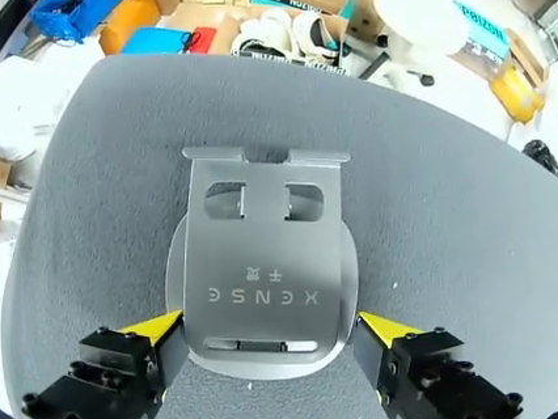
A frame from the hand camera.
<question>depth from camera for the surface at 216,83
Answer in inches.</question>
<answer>5.1</answer>
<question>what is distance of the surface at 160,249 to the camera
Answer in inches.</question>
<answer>4.5</answer>
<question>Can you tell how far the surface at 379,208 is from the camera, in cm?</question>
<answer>12.3</answer>
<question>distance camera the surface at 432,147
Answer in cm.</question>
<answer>13.0</answer>
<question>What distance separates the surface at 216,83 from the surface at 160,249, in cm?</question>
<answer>8.7</answer>
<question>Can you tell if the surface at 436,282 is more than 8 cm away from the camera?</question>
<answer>Yes.</answer>
